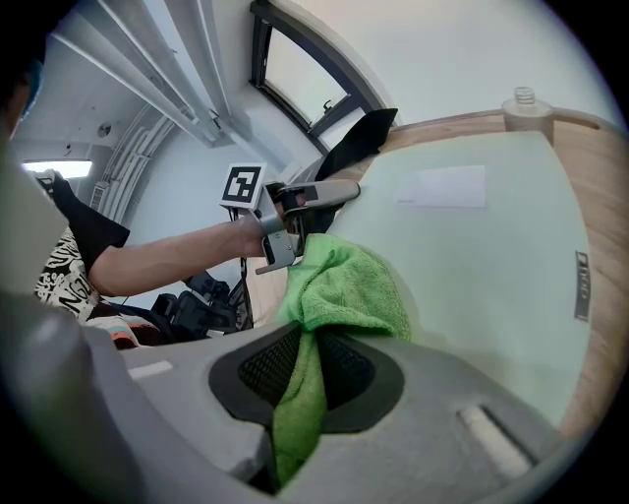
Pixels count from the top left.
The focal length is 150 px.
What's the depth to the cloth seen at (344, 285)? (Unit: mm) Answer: 107 mm.
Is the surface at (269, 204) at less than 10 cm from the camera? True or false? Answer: False.
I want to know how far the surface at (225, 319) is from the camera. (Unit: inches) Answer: 52.7 in.
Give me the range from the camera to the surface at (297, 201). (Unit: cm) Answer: 19.1 cm.
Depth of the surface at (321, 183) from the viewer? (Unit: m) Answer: 0.182 m.
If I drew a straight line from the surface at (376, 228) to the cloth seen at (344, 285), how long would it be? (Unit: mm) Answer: 69 mm.
